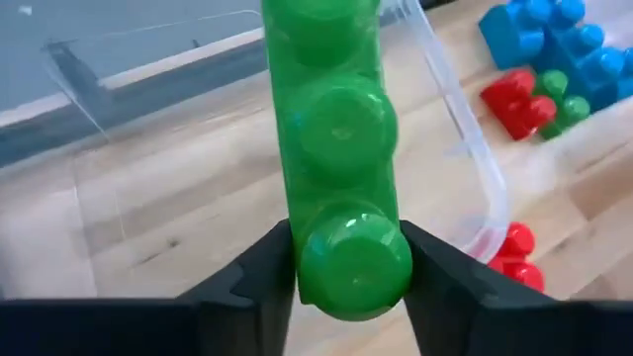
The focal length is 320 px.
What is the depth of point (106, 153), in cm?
25.8
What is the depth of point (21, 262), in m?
0.23
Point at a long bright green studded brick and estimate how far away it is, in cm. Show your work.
Pixel: (336, 129)
Endpoints: (282, 164), (394, 149)
Apparent span = sqrt((394 - 282)^2 + (164 - 149)^2) = 113 px
True span ≈ 3.1 cm
Distance from the camera = focal length * true span / apparent span = 320 * 3.1 / 113 = 8.8 cm
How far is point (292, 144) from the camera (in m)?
0.09
